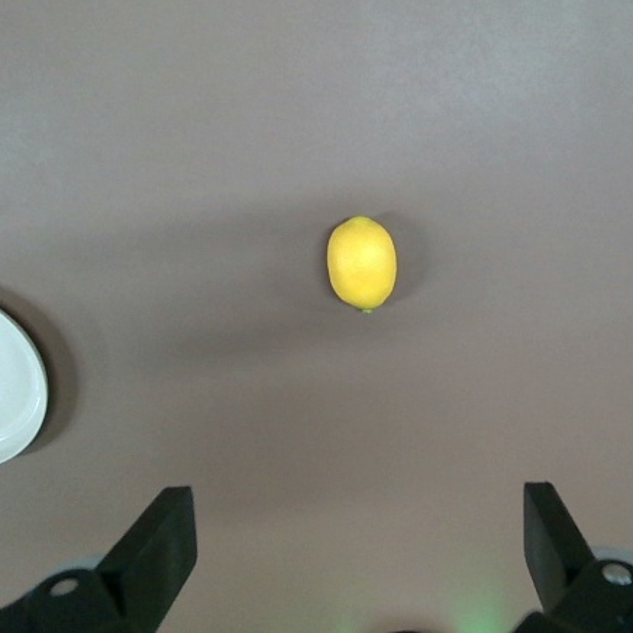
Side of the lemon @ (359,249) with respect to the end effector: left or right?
Left
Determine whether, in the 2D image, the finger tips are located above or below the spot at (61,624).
Above
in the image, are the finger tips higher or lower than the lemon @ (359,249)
Lower
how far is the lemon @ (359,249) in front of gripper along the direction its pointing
13.8 inches
